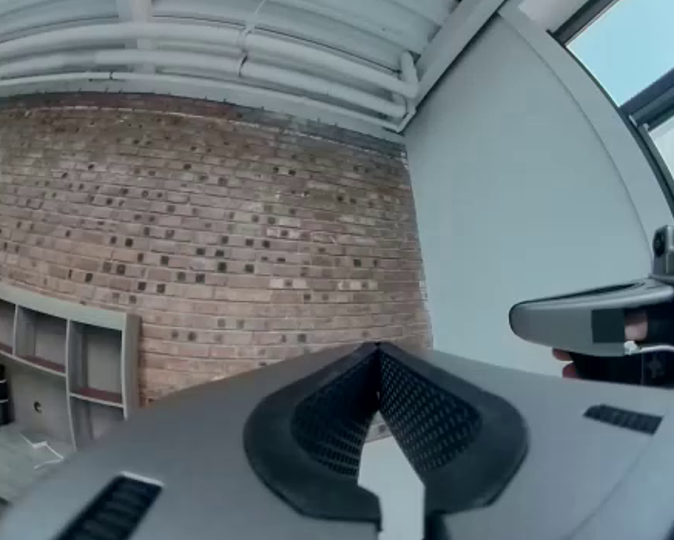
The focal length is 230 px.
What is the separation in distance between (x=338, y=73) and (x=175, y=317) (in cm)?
148.1

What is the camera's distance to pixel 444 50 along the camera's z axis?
3.007 feet

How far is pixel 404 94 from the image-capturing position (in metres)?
1.057

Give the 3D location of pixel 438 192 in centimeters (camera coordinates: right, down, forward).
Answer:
(59.7, -45.6, 123.4)

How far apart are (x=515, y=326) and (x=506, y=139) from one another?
1167 millimetres

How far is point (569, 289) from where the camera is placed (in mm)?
603

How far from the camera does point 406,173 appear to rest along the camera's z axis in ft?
4.821

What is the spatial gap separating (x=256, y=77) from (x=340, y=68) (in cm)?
45.3

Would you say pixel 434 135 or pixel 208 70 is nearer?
pixel 208 70

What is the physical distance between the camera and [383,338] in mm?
1144

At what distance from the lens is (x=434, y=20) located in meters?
0.861

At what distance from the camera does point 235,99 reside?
3.839ft

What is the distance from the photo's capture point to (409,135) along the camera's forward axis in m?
1.506

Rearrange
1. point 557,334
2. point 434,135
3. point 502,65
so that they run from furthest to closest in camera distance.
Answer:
point 434,135
point 502,65
point 557,334

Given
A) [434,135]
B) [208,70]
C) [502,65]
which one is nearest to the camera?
[502,65]

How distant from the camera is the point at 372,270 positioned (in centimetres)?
121.3

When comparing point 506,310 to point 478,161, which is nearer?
point 506,310

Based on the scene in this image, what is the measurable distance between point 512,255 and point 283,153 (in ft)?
4.219

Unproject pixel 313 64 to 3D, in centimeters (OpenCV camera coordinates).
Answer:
(-15.7, -102.4, 91.4)

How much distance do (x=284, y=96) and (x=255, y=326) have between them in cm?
123.0

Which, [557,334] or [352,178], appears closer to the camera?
[557,334]

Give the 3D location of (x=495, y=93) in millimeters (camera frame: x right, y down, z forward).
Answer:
(814, -918, 826)

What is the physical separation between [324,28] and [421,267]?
160.4 centimetres
